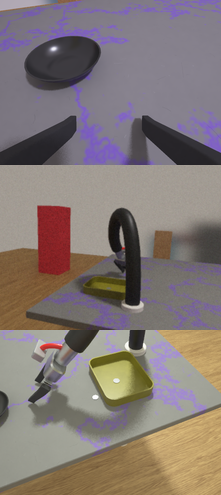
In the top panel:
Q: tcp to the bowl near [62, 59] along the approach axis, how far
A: 103 millimetres
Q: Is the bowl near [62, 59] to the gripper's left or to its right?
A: Left
